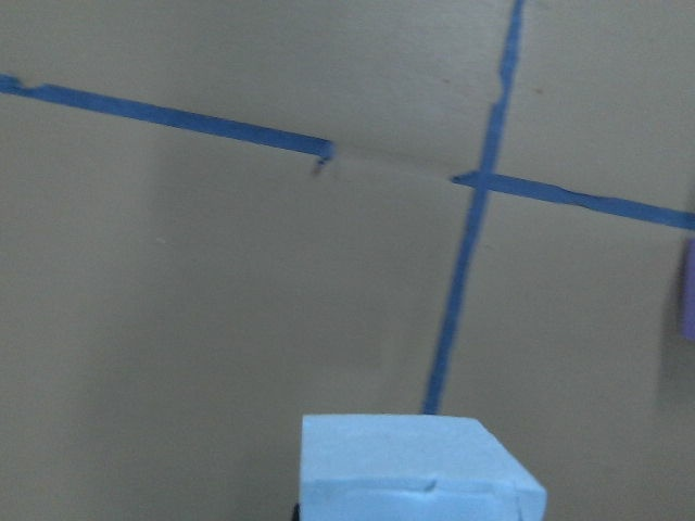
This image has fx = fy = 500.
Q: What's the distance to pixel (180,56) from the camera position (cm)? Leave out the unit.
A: 28.5
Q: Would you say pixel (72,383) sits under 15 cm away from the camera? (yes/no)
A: no
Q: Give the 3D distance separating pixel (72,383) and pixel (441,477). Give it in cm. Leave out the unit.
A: 22.5
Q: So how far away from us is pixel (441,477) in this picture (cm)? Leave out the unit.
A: 15.5
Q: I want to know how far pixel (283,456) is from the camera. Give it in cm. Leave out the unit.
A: 28.8
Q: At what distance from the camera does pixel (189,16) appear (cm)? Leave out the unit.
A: 28.5
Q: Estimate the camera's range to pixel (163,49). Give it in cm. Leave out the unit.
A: 28.4
